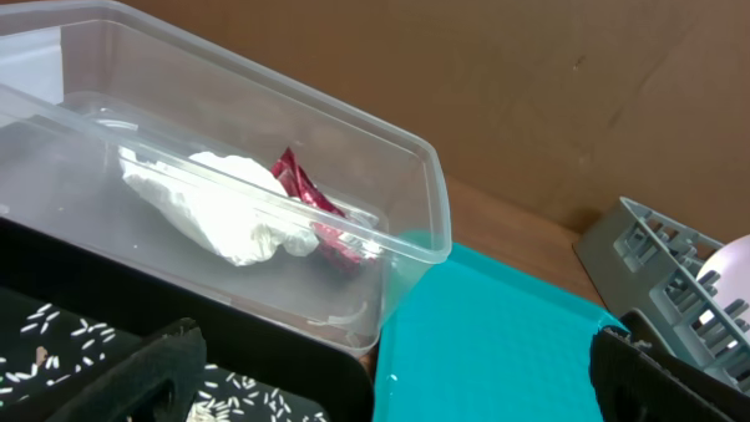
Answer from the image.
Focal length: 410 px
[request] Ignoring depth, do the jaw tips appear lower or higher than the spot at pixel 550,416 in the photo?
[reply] higher
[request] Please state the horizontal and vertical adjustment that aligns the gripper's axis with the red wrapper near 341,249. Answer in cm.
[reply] left by 3.5 centimeters, down by 6.3 centimeters
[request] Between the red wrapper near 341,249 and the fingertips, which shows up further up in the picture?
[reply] the red wrapper near 341,249
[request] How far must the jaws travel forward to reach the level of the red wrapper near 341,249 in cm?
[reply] 13.5 centimeters
